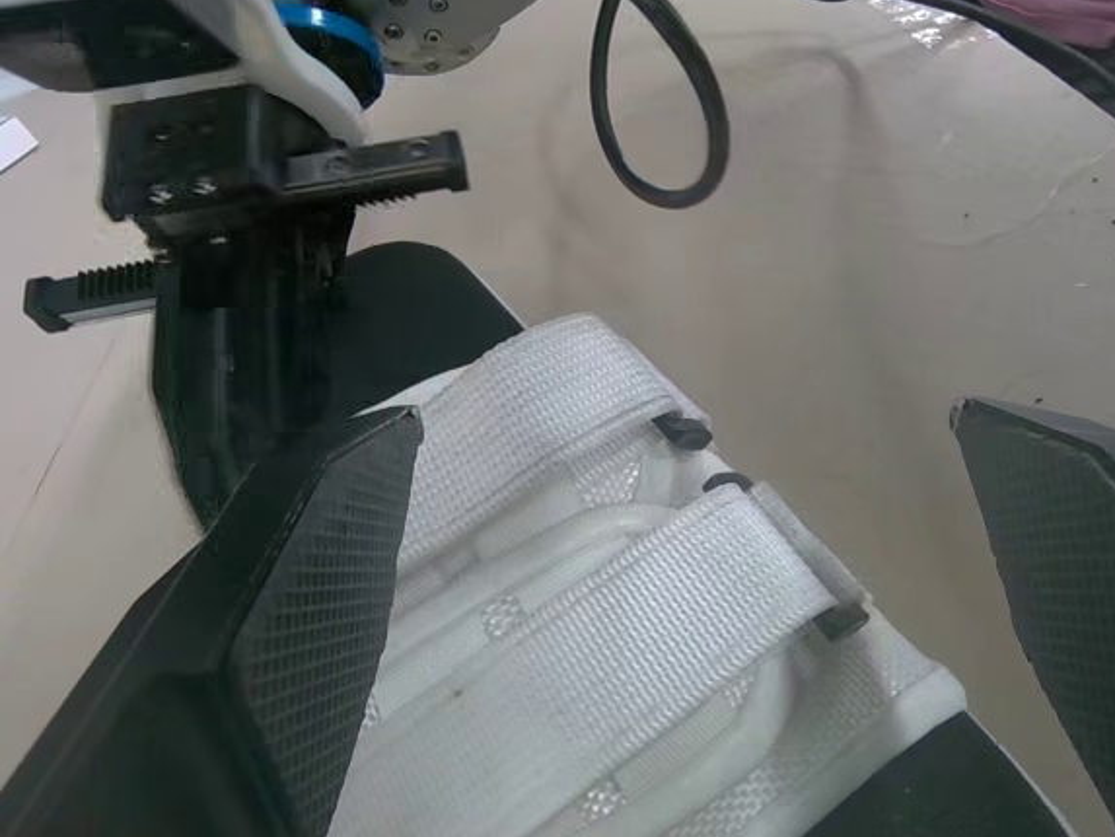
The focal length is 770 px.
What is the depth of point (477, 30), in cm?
24.1
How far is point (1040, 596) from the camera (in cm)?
8.1
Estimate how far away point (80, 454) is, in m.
0.26
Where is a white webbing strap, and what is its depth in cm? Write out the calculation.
Pixel: (633, 645)
Edge pixels: (510, 641), (609, 772)
Size in pixels = √((609 - 510)² + (772 - 641)²) = 164 px
Physical size ≈ 2.6 cm
Distance = focal length · physical size / size in pixels = 770 · 2.6 / 164 = 12.2 cm
